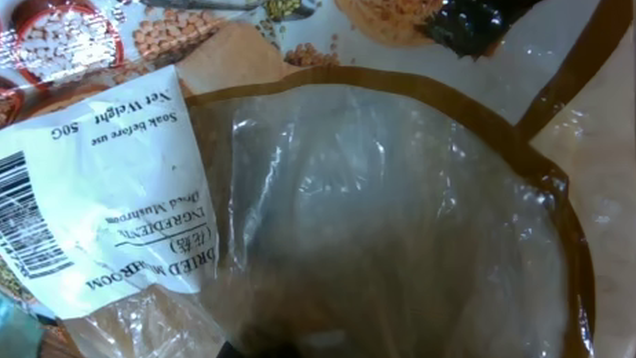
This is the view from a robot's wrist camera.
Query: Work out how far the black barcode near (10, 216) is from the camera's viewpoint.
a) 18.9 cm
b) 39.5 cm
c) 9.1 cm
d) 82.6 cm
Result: c
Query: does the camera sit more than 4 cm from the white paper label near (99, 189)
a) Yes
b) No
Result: a
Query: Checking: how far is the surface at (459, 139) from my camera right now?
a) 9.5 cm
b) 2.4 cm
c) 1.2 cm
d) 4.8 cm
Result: a
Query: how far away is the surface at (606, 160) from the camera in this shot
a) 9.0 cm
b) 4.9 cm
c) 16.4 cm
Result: a
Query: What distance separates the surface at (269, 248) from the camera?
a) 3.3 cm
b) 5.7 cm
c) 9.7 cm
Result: c
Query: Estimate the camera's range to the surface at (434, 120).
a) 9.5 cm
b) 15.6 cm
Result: a
